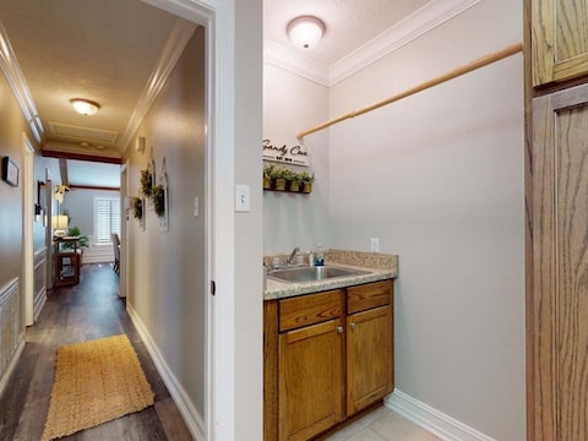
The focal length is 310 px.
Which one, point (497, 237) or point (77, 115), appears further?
point (77, 115)

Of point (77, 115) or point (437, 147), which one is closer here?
point (437, 147)

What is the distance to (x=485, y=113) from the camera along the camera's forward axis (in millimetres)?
1648

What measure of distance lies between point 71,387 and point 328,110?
2.90 metres

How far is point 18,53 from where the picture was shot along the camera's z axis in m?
2.23

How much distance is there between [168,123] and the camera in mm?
2375

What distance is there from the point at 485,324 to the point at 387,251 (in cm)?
71

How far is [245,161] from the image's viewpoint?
1276 millimetres

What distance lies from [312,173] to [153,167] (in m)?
1.45

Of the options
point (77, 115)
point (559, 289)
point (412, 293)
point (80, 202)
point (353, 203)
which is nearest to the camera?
point (559, 289)

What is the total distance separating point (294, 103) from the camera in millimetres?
2418

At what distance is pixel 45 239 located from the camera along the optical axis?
5.19 m

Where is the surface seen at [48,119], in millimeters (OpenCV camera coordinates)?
(-2860, -1179, 3657)

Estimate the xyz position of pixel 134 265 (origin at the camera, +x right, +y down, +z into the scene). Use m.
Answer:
(-2.01, 0.56, 3.94)

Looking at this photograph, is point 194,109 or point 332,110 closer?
point 194,109

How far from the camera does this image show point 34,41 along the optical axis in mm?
2076

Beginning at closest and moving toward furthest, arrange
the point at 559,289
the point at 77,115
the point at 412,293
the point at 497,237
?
the point at 559,289
the point at 497,237
the point at 412,293
the point at 77,115

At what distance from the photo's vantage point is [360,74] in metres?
2.34

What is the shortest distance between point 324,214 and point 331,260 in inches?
14.6

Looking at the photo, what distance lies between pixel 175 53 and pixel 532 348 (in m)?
2.39

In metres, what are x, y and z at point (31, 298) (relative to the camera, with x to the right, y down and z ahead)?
(-3.02, 0.89, 3.61)

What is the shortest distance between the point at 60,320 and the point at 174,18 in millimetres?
3840

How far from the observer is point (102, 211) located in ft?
32.5
